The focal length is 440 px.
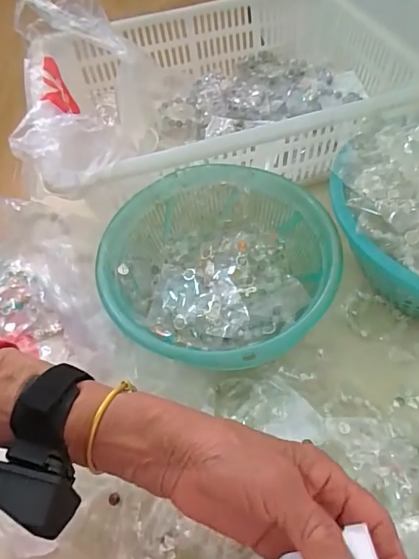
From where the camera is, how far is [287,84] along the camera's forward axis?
0.659 m

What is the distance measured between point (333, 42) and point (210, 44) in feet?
0.723

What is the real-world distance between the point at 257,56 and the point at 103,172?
0.409 m

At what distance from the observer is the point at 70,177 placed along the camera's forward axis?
0.457 meters

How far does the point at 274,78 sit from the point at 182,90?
5.99 inches

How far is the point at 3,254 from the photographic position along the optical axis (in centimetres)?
57.9

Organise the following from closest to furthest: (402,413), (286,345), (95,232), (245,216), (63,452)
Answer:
(63,452) < (286,345) < (402,413) < (245,216) < (95,232)

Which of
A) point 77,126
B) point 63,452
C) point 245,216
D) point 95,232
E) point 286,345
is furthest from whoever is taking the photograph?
point 95,232

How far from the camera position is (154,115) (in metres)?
0.666

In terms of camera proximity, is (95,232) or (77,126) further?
(95,232)

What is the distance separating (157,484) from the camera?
265 millimetres

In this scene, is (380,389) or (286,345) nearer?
(286,345)

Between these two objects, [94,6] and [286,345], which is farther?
[94,6]

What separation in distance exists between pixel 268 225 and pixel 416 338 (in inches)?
8.13

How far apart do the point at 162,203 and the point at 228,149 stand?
9.6cm

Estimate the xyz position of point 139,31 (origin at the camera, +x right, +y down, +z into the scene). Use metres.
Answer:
(-0.112, -0.398, 0.691)

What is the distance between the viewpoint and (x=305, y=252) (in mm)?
467

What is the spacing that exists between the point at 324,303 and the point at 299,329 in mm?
36

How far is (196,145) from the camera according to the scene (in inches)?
18.37

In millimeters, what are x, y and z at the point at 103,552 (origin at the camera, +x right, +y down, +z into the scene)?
(-85, 221, 373)

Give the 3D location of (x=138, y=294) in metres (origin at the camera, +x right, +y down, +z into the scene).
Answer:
(-0.073, 0.015, 0.460)

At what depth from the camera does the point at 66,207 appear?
546mm

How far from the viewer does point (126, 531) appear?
37.6 cm
